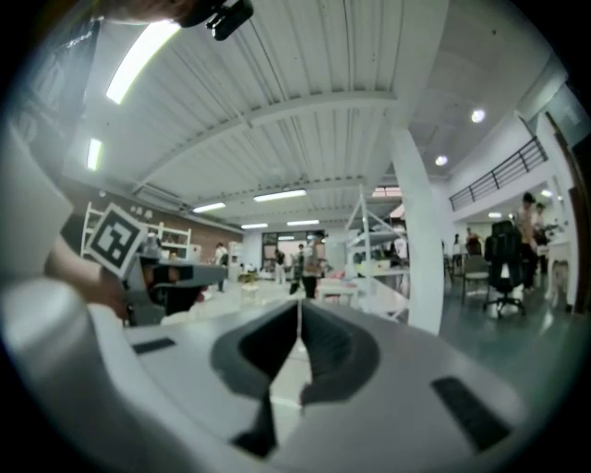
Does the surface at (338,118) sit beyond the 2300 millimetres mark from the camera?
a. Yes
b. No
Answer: b
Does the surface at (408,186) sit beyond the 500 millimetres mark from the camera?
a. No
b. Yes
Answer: b
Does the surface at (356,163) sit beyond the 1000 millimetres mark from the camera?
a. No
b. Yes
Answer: b
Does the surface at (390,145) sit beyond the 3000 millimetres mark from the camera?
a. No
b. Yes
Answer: a
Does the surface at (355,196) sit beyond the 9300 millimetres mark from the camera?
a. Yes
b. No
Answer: b
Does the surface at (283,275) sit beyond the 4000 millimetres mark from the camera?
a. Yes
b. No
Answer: a
